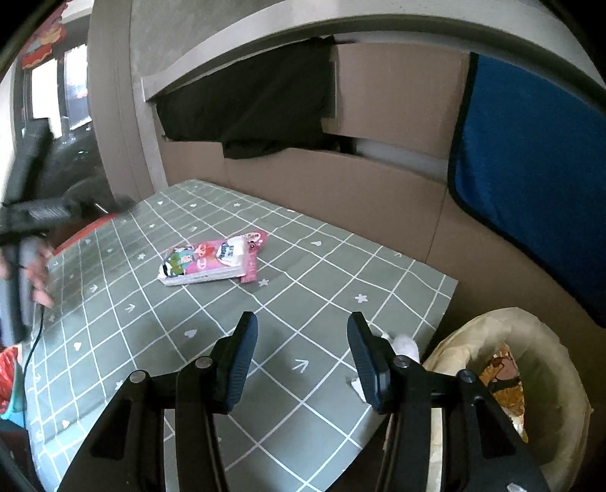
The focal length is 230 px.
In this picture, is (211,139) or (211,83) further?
(211,139)

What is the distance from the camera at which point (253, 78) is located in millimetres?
283

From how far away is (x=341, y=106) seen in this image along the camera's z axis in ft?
0.810

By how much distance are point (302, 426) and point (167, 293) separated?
0.694 feet

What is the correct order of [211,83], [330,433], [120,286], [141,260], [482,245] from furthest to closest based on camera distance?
[211,83]
[141,260]
[120,286]
[482,245]
[330,433]

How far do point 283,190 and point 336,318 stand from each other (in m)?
0.255

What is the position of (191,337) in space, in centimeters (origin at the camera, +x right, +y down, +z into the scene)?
(-10.9, 8.0, 20.1)

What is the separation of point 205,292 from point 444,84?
349 millimetres

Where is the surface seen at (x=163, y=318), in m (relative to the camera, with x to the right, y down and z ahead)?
(-0.152, 0.068, 0.218)

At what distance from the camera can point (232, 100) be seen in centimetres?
33.7

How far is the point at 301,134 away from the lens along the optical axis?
11.61 inches

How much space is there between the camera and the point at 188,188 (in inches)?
20.31

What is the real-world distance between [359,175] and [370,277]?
13.3cm

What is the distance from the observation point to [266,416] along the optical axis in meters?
0.147

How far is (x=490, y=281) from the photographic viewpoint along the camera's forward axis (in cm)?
22.1

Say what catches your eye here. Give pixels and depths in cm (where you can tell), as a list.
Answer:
- cream paper-lined bin (530,378)
- crumpled white tissue (401,344): 17.7 cm
- blue cloth (530,151)
- black cloth (257,106): 30.8 cm
- cardboard wall (359,178): 28.8 cm

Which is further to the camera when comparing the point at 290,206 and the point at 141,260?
the point at 290,206

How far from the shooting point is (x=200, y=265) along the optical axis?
0.245 meters
